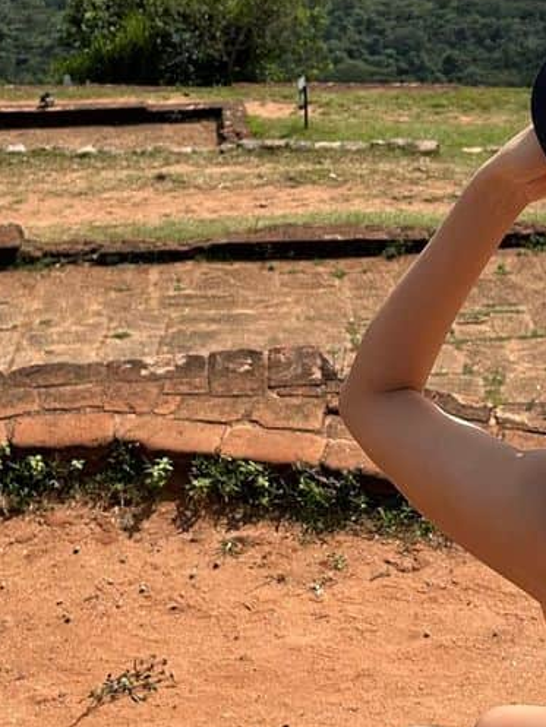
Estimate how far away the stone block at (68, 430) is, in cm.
468.4
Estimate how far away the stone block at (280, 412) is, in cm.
480.5
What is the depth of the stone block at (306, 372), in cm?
512.9
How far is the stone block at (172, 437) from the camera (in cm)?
466.8
